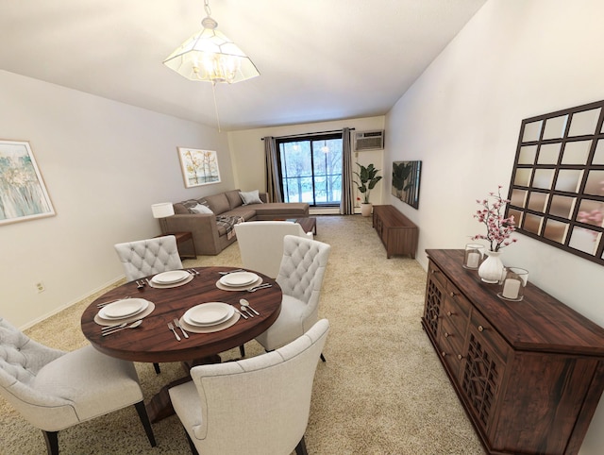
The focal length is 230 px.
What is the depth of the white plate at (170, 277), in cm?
162.8
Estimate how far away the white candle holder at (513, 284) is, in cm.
120.0
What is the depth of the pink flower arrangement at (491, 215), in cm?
131.6
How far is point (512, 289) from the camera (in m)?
1.189
